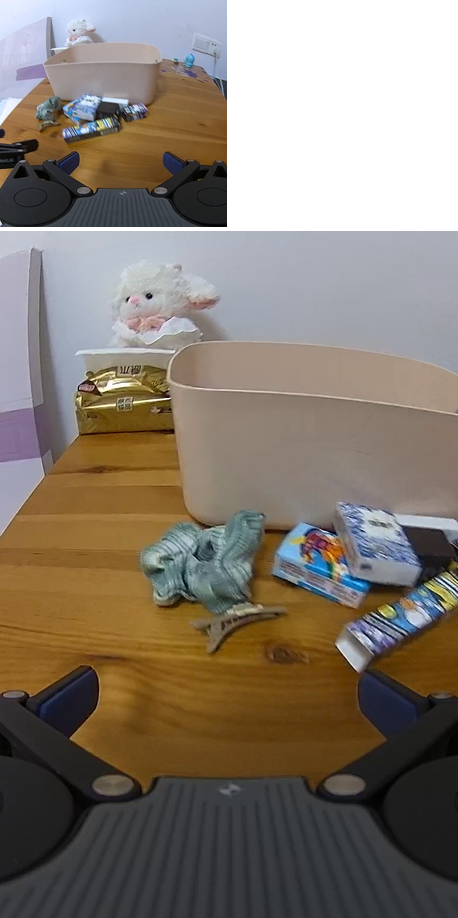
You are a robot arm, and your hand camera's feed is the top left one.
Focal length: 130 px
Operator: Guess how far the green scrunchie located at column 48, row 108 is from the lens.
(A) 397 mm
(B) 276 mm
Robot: (B)
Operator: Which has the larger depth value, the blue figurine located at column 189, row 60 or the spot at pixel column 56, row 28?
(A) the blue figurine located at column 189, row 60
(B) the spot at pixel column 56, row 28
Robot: (B)
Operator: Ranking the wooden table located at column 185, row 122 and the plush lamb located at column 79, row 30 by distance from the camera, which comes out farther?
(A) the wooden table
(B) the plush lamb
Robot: (B)
